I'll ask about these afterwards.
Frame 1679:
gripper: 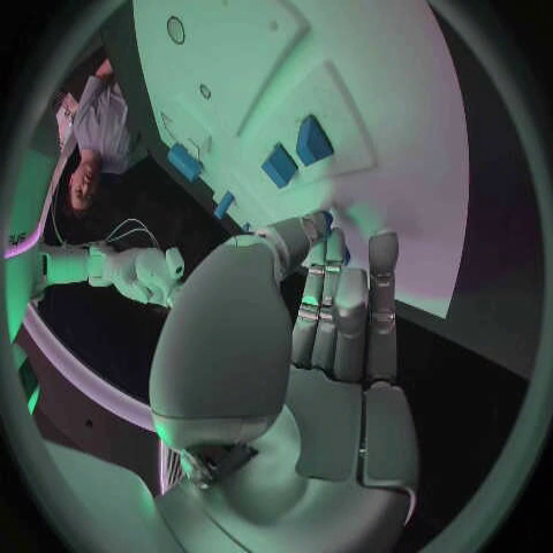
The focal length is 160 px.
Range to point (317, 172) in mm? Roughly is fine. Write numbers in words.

One hundred six millimetres.

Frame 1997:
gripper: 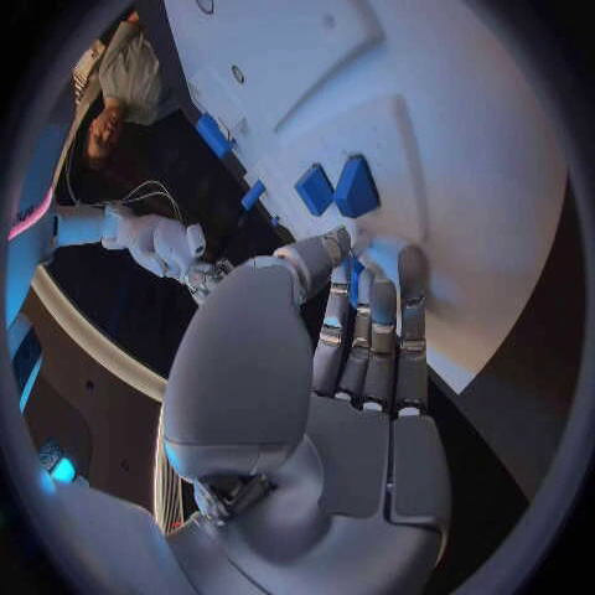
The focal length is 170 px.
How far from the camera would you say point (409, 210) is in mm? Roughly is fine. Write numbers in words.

Sixty-three millimetres.

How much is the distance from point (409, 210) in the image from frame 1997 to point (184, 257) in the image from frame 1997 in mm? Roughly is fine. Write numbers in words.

Four hundred seven millimetres.

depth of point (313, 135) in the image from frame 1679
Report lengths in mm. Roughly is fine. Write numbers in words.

Seventy-five millimetres.

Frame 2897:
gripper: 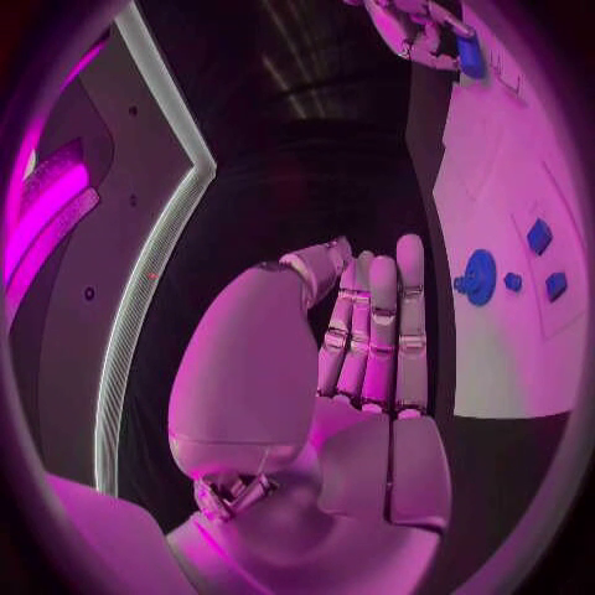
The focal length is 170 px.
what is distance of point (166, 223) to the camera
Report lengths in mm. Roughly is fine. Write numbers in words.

One thousand four hundred ninety-seven millimetres.

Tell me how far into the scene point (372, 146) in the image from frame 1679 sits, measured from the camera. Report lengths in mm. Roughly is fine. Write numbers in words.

Seventy millimetres.

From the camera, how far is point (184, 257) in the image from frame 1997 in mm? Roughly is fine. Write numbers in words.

Three hundred twenty-two millimetres.

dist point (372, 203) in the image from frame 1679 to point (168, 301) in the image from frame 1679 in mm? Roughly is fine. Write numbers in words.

Four hundred twenty-three millimetres.

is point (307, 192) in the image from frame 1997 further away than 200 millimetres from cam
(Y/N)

N.

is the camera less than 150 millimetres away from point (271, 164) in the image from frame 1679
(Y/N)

Y.

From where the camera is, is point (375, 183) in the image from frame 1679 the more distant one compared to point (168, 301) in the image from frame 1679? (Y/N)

N.

